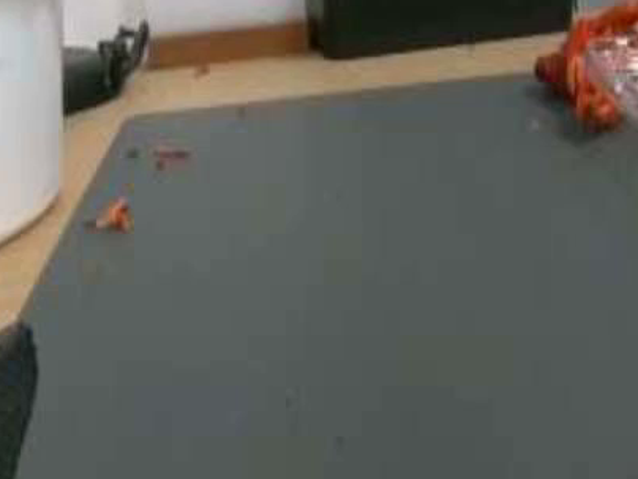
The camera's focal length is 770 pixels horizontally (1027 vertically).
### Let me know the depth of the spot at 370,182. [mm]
360 millimeters

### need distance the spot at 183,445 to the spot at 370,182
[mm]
185 millimeters

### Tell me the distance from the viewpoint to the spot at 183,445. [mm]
194 millimeters

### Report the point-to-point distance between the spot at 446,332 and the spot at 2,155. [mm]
202 millimeters

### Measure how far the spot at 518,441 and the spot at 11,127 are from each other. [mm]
241 millimeters

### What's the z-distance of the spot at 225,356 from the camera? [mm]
231 millimeters

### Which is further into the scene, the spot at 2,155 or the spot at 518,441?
The spot at 2,155

